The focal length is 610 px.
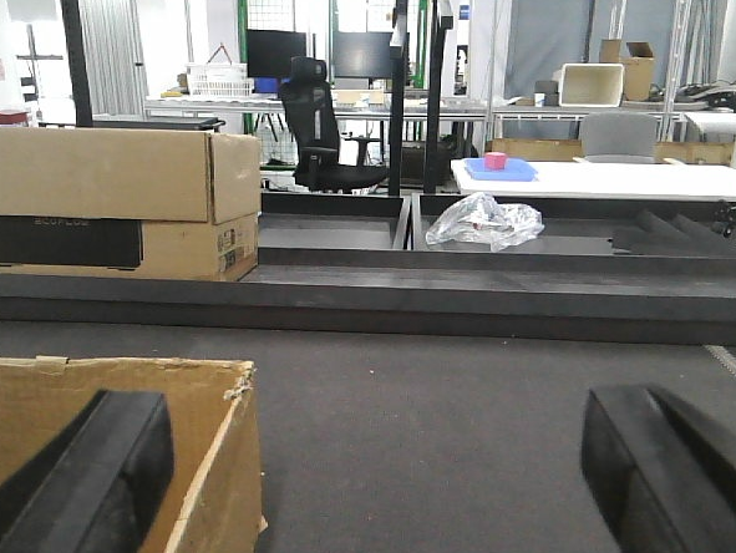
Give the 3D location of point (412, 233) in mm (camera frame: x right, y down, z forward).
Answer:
(109, -104, 1482)

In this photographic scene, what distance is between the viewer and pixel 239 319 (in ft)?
3.080

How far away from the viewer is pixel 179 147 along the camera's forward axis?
880mm

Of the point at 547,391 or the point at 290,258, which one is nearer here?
the point at 547,391

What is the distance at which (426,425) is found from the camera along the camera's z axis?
713 mm

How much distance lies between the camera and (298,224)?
1.664 m

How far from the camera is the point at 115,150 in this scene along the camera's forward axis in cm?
88.1

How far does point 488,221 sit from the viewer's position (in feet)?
5.160

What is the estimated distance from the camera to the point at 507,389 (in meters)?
0.787

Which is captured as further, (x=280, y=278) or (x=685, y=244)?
(x=685, y=244)

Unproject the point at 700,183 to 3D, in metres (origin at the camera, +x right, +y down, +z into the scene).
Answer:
(1.118, -0.313, 2.068)

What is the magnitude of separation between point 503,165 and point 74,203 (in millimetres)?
1648

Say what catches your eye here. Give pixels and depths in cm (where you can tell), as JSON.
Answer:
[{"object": "dark raised ledge", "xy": [470, 295], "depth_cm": 89.3}, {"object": "office chair", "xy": [314, 121]}, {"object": "crumpled plastic bag", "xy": [485, 221], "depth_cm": 157.2}, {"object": "open brown box", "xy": [214, 482], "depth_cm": 35.3}]

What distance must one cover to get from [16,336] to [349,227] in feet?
2.887

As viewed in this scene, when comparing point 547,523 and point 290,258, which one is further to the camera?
point 290,258

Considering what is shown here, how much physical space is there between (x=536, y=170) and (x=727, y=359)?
153.3 centimetres

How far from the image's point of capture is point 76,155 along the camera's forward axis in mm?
883
